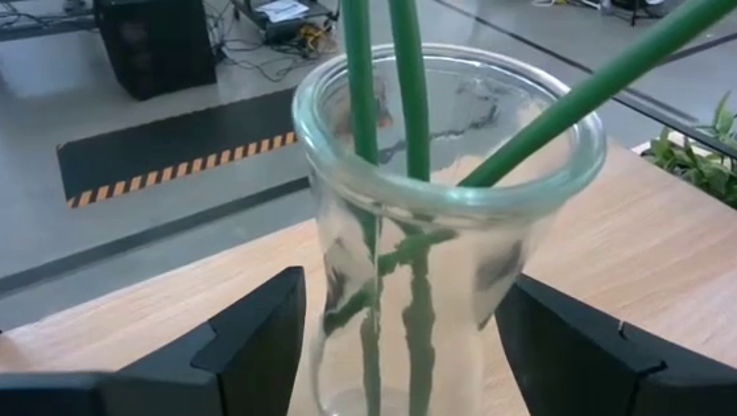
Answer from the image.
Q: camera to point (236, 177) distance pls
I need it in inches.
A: approx. 74 in
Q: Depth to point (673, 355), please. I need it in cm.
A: approx. 6 cm
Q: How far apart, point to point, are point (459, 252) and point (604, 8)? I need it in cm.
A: approx. 439 cm
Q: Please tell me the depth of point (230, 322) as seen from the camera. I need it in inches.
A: approx. 3 in
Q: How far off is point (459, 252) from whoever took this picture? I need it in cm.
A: approx. 7 cm
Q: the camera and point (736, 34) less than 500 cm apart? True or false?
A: true
